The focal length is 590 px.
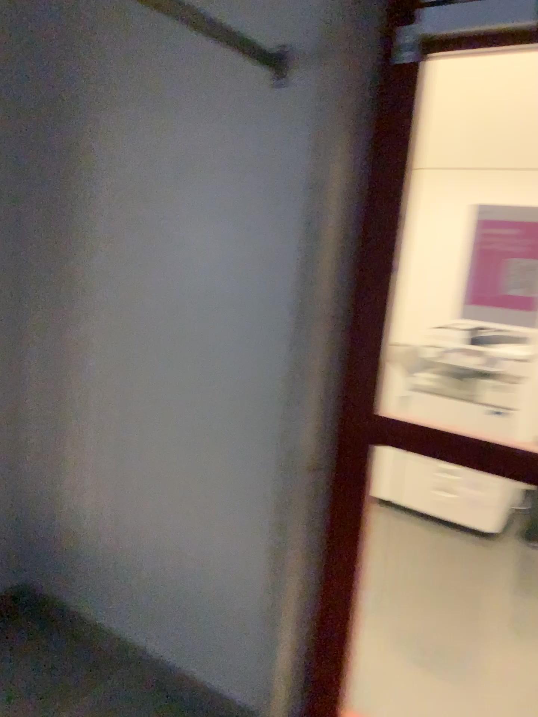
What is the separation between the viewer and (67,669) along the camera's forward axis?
2098 mm

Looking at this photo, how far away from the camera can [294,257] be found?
1610mm

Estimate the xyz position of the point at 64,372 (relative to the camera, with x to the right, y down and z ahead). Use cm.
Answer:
(-74, 8, 217)

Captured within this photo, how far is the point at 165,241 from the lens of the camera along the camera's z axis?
73.4 inches

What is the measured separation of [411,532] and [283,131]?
8.43ft

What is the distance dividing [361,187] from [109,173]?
857 mm

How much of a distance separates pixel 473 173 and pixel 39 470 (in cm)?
322

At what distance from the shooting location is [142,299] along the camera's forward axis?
76.3 inches

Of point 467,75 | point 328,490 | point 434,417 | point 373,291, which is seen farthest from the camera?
point 467,75

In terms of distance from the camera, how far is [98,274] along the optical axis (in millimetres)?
2035

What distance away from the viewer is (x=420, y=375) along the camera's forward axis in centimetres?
359

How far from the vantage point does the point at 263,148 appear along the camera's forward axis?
5.41 feet

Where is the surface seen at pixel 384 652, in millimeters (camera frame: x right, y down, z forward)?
(459, 1195, 2350)

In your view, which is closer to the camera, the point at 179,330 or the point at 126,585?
the point at 179,330

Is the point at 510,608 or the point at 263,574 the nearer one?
the point at 263,574

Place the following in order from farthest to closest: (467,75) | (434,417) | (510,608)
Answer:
(467,75) > (434,417) > (510,608)

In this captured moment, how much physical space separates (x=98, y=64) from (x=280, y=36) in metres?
0.69

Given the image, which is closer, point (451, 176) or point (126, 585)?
point (126, 585)

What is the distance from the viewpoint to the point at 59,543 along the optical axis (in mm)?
2291

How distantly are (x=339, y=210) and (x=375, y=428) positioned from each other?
618mm

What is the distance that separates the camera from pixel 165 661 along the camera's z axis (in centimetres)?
205

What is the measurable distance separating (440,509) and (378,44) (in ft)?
8.81

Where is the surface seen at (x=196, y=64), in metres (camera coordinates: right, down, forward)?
(-0.21, -0.83, 1.73)
